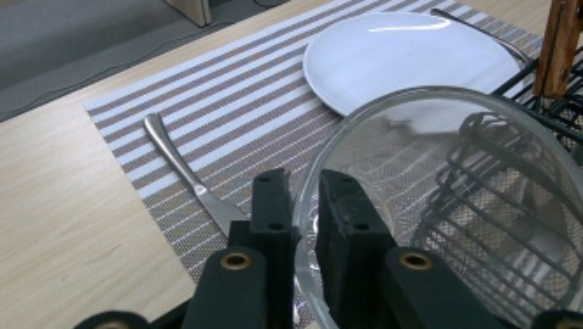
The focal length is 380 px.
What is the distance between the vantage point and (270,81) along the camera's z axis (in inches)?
15.26

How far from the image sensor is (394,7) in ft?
1.601

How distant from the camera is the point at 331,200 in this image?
0.094 m

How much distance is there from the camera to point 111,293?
239mm

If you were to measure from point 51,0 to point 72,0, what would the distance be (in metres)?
0.122

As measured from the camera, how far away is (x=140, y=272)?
0.249 metres

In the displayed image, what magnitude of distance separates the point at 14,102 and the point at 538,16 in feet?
5.418

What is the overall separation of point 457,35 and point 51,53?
178.6 centimetres

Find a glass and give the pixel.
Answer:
(463, 221)

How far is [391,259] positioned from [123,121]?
334 millimetres

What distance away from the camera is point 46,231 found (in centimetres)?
27.0

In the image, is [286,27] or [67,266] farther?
[286,27]

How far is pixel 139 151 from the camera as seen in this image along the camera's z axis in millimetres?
323

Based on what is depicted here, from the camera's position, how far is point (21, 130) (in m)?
0.343

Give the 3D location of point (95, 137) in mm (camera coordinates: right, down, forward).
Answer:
(-179, -25, 336)

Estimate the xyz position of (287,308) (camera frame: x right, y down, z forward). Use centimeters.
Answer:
(-0.1, 3.2, 8.2)

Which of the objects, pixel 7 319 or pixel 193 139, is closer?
pixel 7 319
